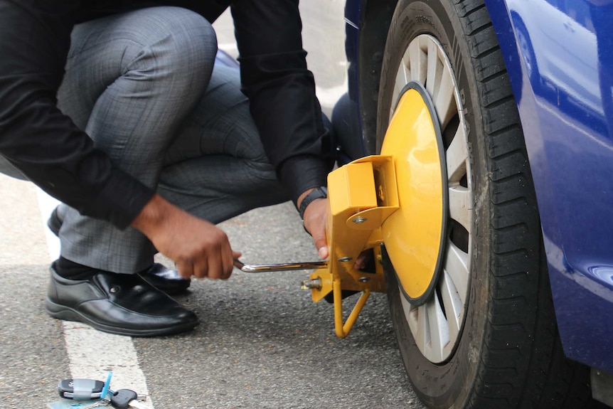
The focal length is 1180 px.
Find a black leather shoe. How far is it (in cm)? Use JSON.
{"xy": [118, 304], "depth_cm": 207.2}
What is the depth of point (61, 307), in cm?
210.0
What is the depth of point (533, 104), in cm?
141.9
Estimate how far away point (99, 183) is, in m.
1.83
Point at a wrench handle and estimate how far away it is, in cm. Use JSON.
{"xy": [279, 266], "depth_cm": 197.2}
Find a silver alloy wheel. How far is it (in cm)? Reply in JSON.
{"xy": [455, 271], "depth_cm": 163.6}
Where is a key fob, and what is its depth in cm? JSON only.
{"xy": [80, 389], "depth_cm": 177.5}
